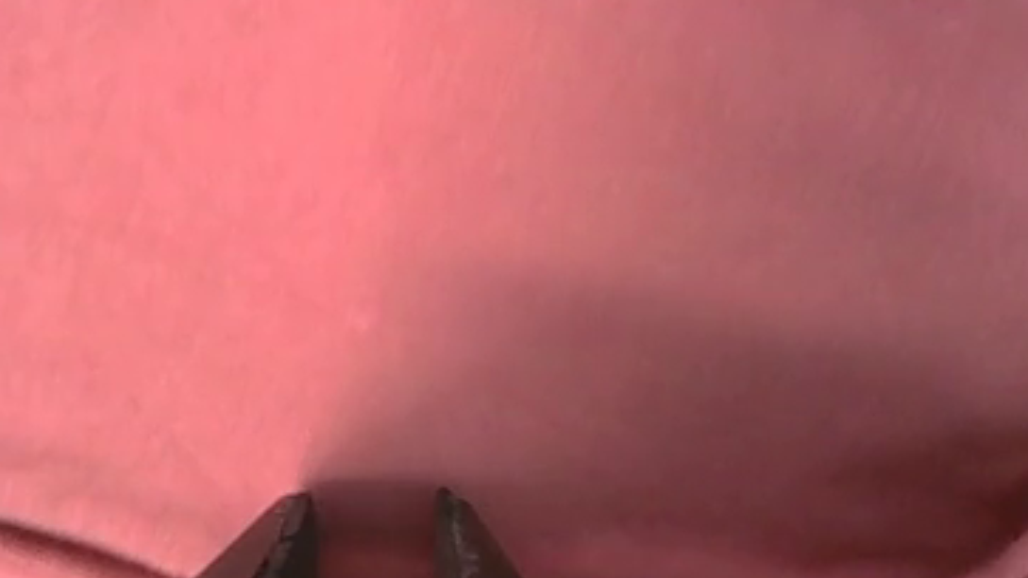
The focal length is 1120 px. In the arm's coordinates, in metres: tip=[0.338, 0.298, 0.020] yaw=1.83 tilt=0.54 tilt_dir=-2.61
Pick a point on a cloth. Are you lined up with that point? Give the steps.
Cloth: pixel (717, 140)
Where the gripper would land: (376, 513)
Gap right in the image ~ 0.041 m
Gap up in the image ~ 0.051 m
Image right, in the arm's axes = (cos(yaw), sin(yaw)) = (cos(1.83), sin(1.83)) = (-0.256, 0.967)
Image up, in the arm's axes = (-sin(yaw), cos(yaw)) = (-0.967, -0.256)
Move = gap right * image right + gap up * image up = 0.041 * (-0.256, 0.967) + 0.051 * (-0.967, -0.256) = (-0.060, 0.027) m
Target = tip + move = (0.338, 0.298) + (-0.060, 0.027) = (0.278, 0.325) m
Distance to move = sqrt((-0.060)**2 + 0.027**2) = 0.066 m
Lined up (within 0.02 m)? 0.066 >= 0.02, so no
